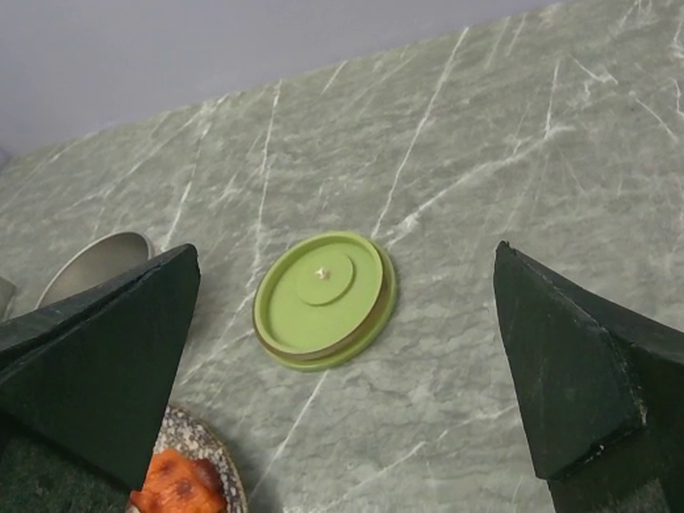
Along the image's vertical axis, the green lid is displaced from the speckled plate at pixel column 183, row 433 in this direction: up.
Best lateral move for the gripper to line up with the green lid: left.
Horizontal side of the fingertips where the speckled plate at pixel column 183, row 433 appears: left
